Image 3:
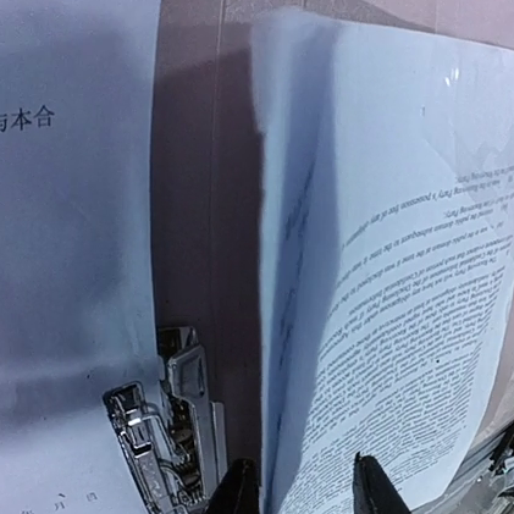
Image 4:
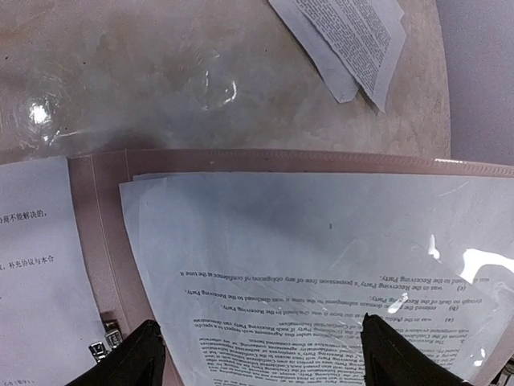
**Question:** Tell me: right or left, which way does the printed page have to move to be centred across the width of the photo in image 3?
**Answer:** right

